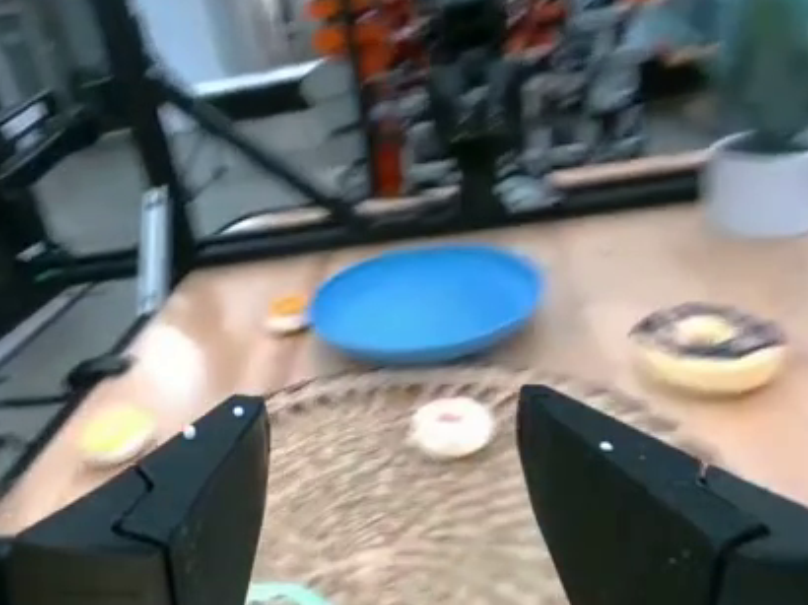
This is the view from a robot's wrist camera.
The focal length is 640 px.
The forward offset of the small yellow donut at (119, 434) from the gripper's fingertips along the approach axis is 29.0 cm.
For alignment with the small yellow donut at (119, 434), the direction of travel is left.
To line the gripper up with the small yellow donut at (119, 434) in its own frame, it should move 16.4 cm left and 18.3 cm down.
